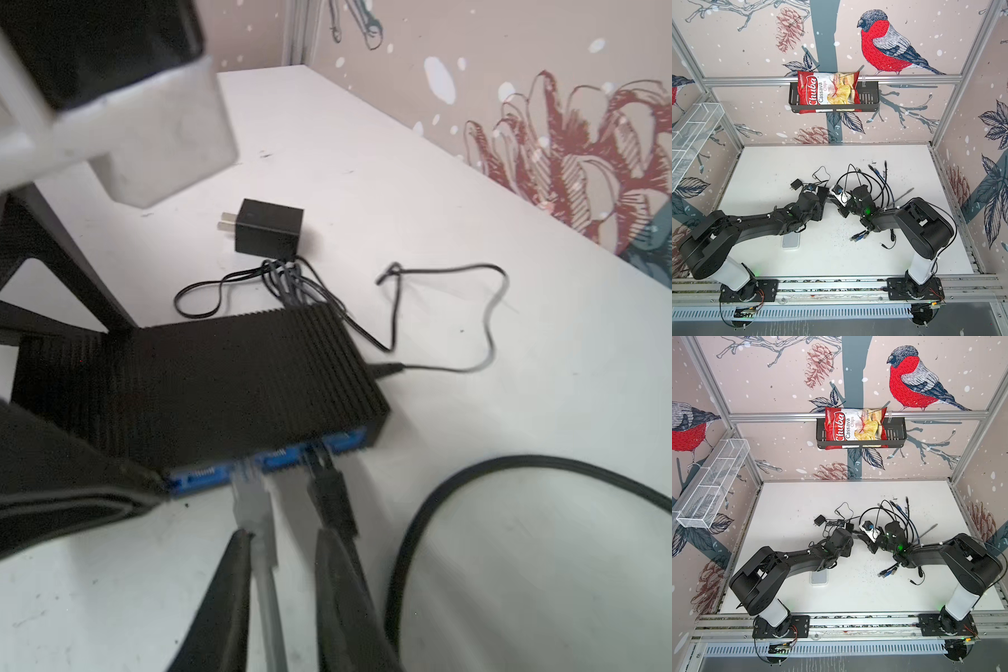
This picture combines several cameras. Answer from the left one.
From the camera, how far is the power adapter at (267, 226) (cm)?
About 27.0 cm.
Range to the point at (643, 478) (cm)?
About 23.7 cm.
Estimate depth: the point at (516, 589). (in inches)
About 7.2 in.
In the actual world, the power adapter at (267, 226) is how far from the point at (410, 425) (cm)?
About 16.0 cm.
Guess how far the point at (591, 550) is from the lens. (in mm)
About 203 mm.
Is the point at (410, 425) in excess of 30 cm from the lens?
Nope.
